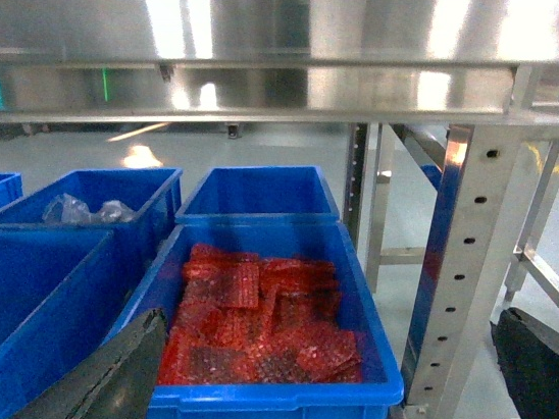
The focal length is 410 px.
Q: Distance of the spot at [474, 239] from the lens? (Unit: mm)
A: Around 447 mm.
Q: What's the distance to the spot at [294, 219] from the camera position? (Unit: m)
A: Around 0.884 m.
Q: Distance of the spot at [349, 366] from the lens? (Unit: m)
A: Around 0.578 m.
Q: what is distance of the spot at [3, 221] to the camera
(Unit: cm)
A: Around 96.5 cm.
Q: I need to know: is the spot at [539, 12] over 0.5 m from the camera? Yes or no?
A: No.
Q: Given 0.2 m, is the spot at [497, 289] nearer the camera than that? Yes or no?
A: No.
